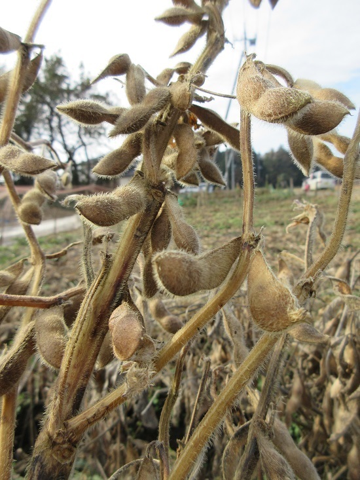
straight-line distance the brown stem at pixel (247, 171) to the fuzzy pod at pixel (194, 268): 2.5 inches
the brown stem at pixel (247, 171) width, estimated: 0.2 inches
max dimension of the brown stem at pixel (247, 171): 2.6 inches
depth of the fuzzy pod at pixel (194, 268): 10.8 inches
